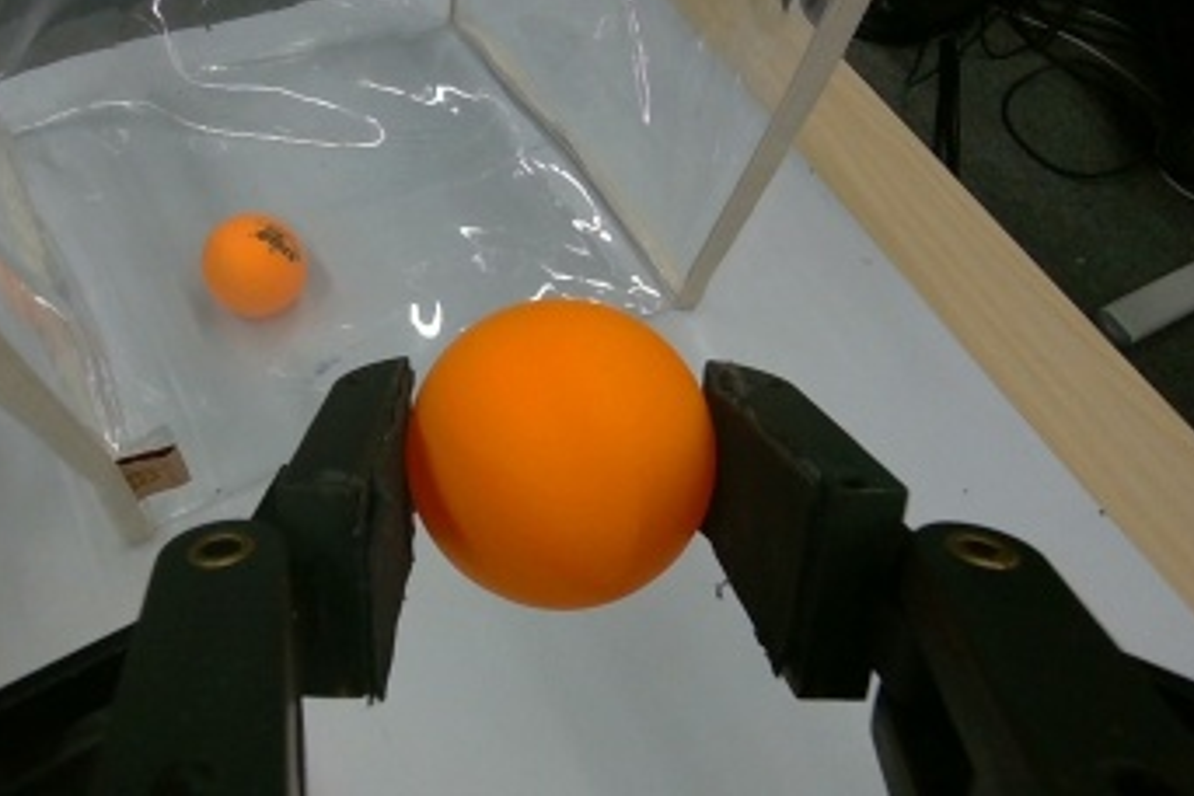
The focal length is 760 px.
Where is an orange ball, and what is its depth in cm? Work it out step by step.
Pixel: (560, 424)
Endpoints: (560, 301), (560, 605)
Span in pixels = 605 − 301 = 304 px
True span ≈ 3.5 cm
Distance from the camera = focal length × true span / span in pixels = 760 × 3.5 / 304 = 8.8 cm
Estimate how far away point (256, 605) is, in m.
0.061
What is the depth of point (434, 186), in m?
0.354
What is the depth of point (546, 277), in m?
0.339
